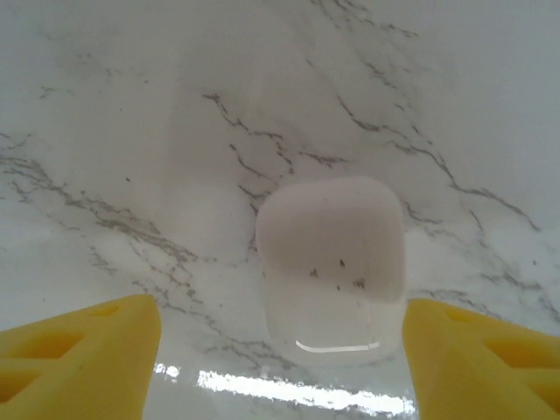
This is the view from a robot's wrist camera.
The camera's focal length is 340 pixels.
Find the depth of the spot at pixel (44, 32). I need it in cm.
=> 10.4 centimeters
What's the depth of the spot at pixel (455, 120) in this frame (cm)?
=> 11.4 centimeters
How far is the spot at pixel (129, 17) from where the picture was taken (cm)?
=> 10.4 centimeters
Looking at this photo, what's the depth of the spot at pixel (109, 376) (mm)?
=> 72 millimeters
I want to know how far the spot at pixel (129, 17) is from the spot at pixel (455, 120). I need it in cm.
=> 10.9 centimeters
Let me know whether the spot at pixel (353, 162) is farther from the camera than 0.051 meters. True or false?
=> true
